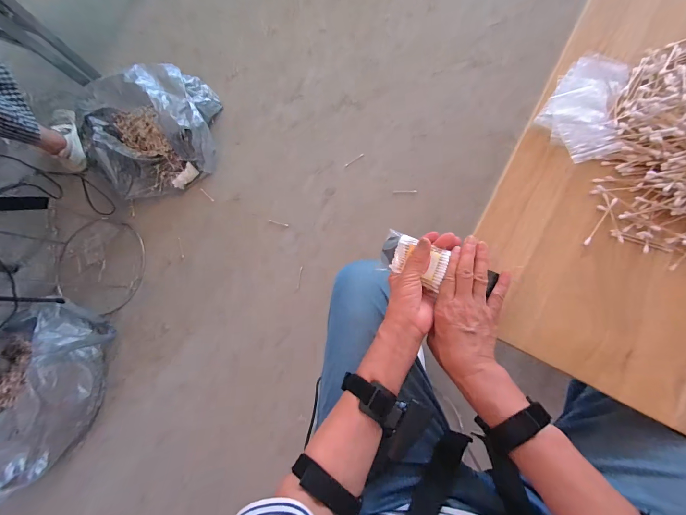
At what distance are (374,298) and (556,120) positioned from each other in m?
0.356

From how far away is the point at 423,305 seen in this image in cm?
38.7

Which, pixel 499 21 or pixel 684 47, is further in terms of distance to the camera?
pixel 499 21

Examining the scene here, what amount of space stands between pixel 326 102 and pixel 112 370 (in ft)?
3.792

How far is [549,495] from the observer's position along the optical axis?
0.264 metres

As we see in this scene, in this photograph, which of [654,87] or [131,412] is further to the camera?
[131,412]

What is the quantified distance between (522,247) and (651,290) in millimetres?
158

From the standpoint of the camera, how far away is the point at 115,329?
3.264 feet

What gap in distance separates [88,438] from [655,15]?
5.569 ft

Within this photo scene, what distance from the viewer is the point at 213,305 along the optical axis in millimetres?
973

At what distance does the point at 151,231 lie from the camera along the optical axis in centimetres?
103.0

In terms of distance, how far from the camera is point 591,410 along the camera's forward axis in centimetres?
41.3

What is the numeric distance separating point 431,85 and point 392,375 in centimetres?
93.2

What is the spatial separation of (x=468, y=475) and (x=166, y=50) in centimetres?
147.4

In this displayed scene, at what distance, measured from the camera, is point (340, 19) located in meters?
1.036

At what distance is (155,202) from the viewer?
40.71 inches

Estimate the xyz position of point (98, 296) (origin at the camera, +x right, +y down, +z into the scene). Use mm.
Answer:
(-848, 134, 1014)

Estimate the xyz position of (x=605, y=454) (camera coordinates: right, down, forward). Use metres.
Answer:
(0.335, 0.251, 0.374)

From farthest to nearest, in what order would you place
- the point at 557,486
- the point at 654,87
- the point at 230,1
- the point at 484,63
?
the point at 230,1
the point at 484,63
the point at 654,87
the point at 557,486

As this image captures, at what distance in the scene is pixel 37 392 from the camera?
2.490 feet

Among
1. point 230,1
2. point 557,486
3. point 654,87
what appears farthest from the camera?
point 230,1

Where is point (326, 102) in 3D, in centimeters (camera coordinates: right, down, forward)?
(-5.8, -54.4, 102.7)
